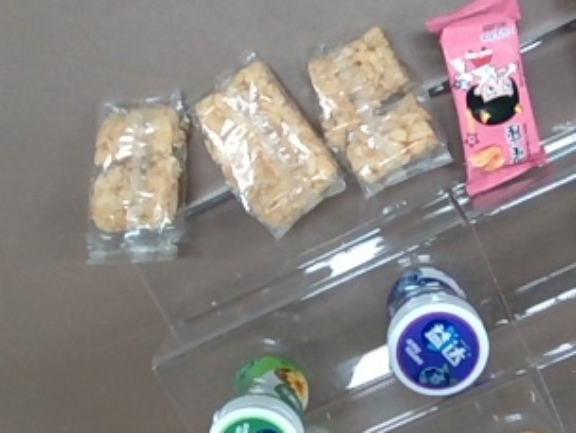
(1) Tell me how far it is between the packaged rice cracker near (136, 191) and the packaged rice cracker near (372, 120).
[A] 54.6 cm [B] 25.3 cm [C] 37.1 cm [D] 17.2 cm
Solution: D
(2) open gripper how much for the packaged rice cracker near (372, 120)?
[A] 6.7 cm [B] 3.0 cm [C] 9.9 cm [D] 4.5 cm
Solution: A
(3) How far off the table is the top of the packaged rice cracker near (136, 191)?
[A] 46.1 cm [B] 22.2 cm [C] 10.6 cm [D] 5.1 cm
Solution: D
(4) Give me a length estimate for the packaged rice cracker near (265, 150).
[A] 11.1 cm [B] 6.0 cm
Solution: A
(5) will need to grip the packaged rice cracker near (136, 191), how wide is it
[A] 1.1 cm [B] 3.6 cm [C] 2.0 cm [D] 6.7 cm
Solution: D
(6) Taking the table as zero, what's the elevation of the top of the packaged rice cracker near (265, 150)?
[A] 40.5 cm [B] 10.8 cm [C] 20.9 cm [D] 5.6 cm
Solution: D
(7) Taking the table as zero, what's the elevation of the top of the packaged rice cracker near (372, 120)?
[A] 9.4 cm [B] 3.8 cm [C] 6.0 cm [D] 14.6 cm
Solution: C
